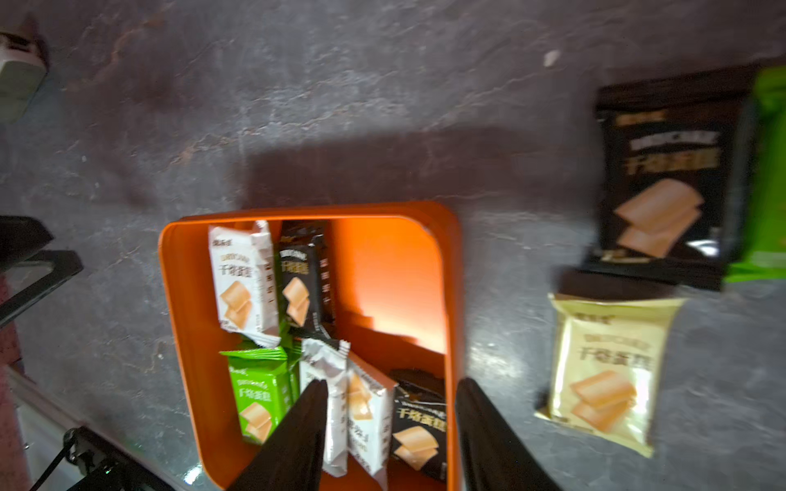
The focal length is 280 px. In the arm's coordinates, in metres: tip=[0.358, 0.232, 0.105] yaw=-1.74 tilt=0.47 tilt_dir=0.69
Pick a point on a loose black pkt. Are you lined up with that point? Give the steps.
Loose black pkt: pixel (668, 178)
Going straight down, the gripper lands at: (440, 302)
Error right in the image ≈ 0.099 m
Error up in the image ≈ 0.072 m
Image right, in the arm's axes = (cos(yaw), sin(yaw)) = (cos(-1.74), sin(-1.74)) = (-0.168, -0.986)
Image up, in the arm's axes = (-sin(yaw), cos(yaw)) = (0.986, -0.168)
Move = error right × image right + error up × image up = 0.099 × (-0.168, -0.986) + 0.072 × (0.986, -0.168) = (0.054, -0.110) m
Goal = tip + move = (0.358, 0.232) + (0.054, -0.110) = (0.412, 0.122) m
Distance to move = √(0.054² + (-0.110)²) = 0.123 m
Lined up (within 0.02 m)? 0.123 ≥ 0.02, so no
